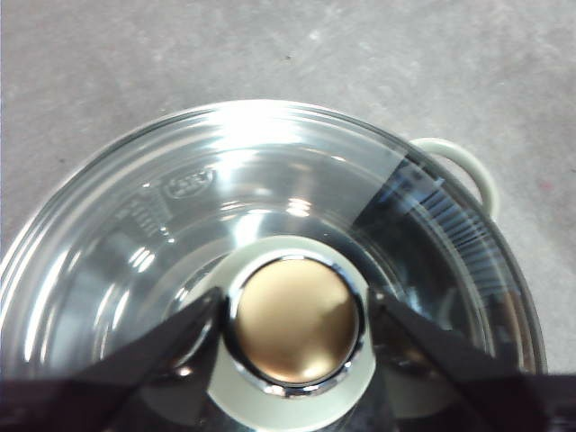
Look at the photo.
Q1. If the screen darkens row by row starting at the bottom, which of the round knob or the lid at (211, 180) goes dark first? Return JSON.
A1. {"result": "the round knob"}

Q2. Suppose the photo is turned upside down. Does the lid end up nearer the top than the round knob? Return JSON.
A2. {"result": "no"}

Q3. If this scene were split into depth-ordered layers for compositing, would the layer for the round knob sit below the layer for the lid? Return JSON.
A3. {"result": "no"}

